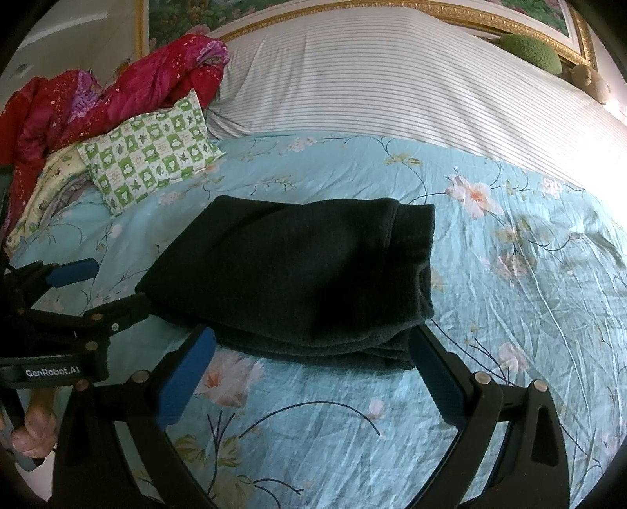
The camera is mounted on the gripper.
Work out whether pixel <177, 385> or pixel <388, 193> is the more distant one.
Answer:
pixel <388, 193>
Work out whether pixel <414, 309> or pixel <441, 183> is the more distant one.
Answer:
pixel <441, 183>
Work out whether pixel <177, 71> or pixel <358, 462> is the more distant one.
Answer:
pixel <177, 71>
